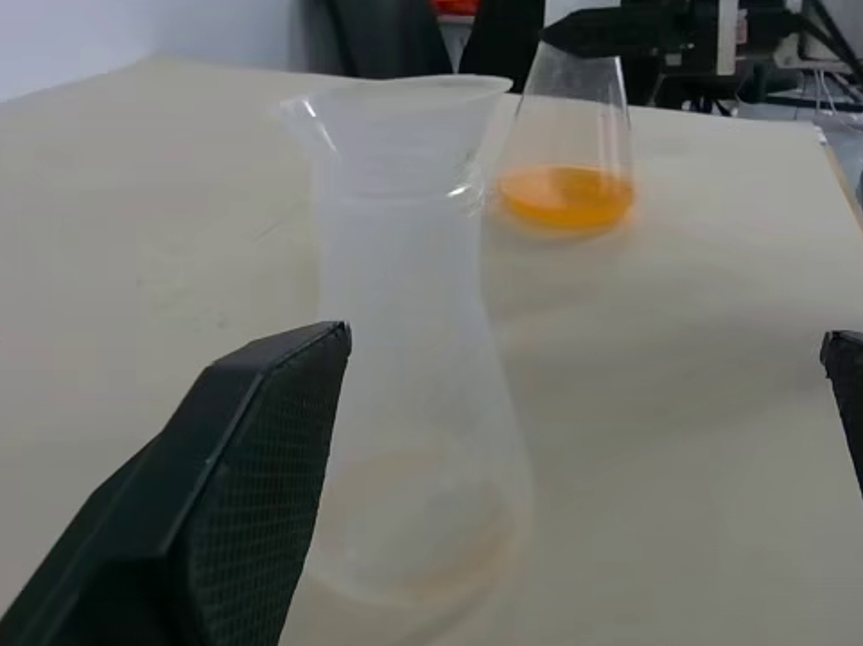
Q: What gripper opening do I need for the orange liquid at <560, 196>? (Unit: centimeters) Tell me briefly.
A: The breadth of the orange liquid at <560, 196> is about 3.7 cm.
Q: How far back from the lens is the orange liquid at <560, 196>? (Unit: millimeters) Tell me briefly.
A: The depth of the orange liquid at <560, 196> is 424 mm.
